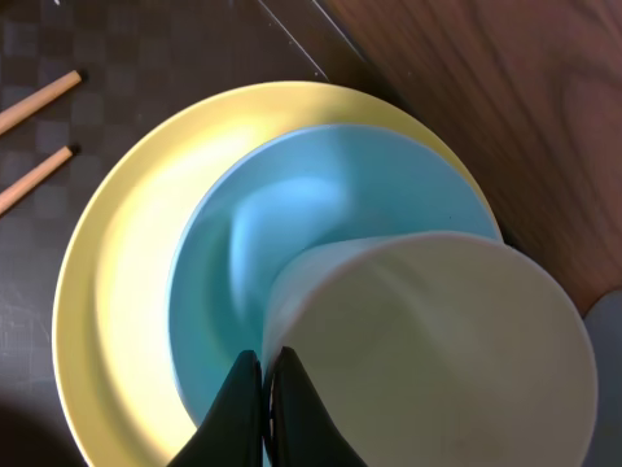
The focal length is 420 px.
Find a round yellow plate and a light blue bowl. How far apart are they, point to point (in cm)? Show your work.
Round yellow plate: pixel (131, 427), depth ≈ 16.0 cm
Light blue bowl: pixel (342, 182), depth ≈ 16.4 cm
Difference across the image ≈ 12.4 cm
Depth difference = 16.4 − 16.0 = 0.4 cm
Straight-line distance = √(difference across the image² + depth difference²) = √(12.4² + 0.4²) = 12.4 cm
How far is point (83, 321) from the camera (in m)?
0.153
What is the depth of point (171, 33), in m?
0.172
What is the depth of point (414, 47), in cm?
20.2
